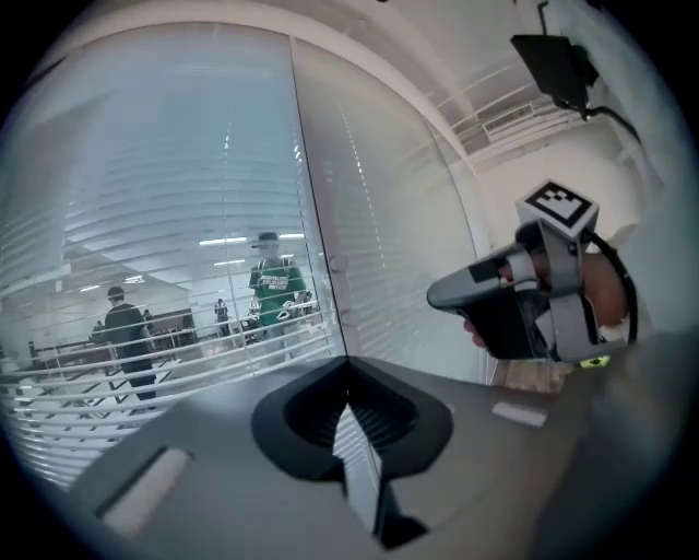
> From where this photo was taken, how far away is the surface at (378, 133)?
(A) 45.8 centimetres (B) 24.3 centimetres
(A) 45.8 centimetres
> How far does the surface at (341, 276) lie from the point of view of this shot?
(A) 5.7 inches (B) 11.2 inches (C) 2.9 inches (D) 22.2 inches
(B) 11.2 inches
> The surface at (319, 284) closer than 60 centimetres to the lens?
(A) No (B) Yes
(B) Yes
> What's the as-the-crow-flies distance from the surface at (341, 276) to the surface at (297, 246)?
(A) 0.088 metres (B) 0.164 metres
(A) 0.088 metres
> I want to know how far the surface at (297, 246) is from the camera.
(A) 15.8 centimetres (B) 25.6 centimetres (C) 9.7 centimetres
(B) 25.6 centimetres
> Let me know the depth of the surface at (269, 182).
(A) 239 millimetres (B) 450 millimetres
(A) 239 millimetres
